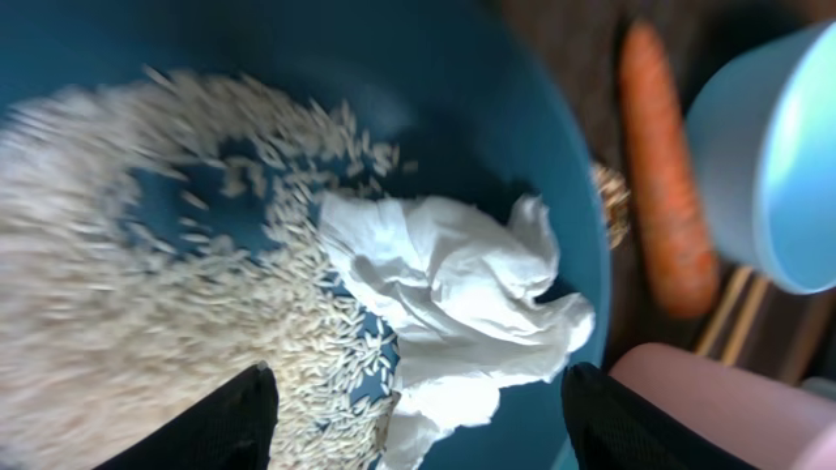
A vertical line starts at the photo's centre and slides sideways. To cross the light blue bowl at (762, 116) before reaching a side edge, which way should it slide, right or left? Right.
A gripper heading camera-left to come level with the orange carrot halts here. Which error is this, stopped short or overshot? Overshot.
